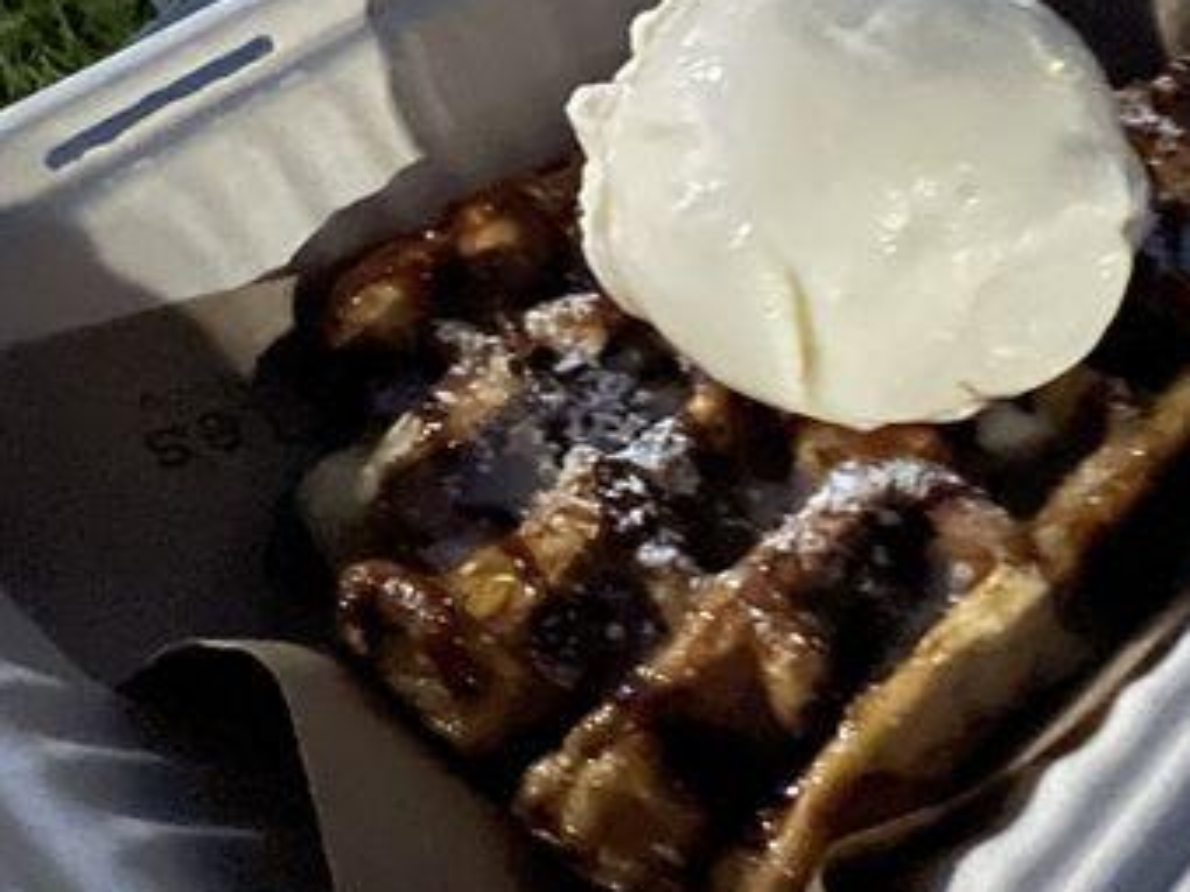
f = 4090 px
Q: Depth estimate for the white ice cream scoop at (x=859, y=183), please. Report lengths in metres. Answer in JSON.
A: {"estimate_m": 0.505}
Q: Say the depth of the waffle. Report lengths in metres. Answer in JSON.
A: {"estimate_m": 0.518}
